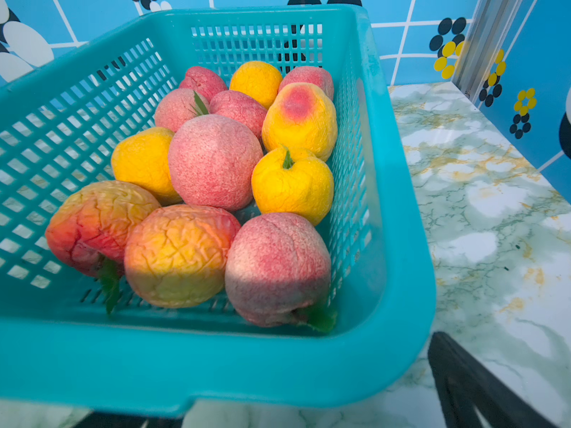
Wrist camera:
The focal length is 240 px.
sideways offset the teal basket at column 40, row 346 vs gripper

72 mm to the left

